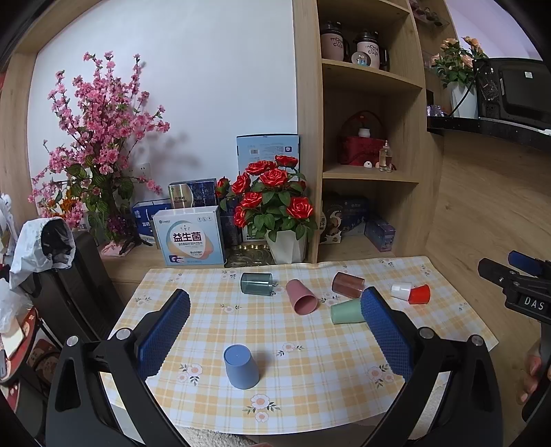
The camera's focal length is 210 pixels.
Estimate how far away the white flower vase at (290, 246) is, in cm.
75.6
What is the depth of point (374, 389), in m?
0.315
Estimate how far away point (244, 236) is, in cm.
98.2
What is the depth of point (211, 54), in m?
0.698
